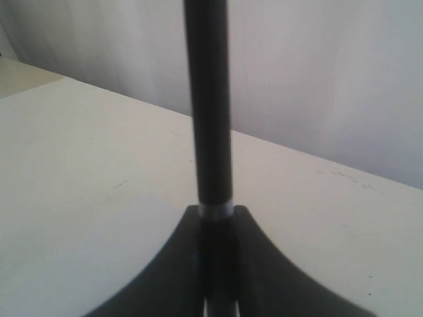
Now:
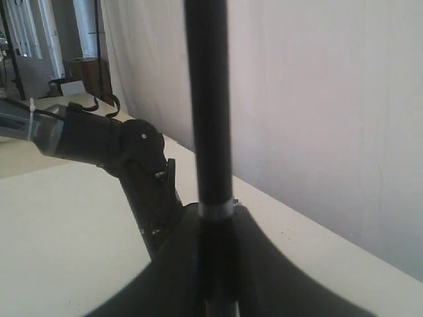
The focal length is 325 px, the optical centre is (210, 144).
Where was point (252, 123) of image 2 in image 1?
[142, 45]
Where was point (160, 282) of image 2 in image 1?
on the gripper
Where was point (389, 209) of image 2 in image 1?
[254, 96]
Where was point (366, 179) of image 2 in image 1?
[236, 75]
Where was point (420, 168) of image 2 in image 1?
[268, 56]
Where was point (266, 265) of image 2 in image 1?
on the gripper
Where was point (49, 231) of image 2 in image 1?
out of view
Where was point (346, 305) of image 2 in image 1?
on the gripper
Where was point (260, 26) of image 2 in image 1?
out of view
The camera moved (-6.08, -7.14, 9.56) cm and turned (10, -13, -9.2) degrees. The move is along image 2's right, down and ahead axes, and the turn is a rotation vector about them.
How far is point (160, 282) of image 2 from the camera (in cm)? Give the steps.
In image 1: it moves with the camera, so can't triangulate
Estimated depth ≈ 7.2 cm
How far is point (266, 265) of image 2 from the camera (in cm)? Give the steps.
In image 1: it moves with the camera, so can't triangulate
Estimated depth ≈ 7.8 cm
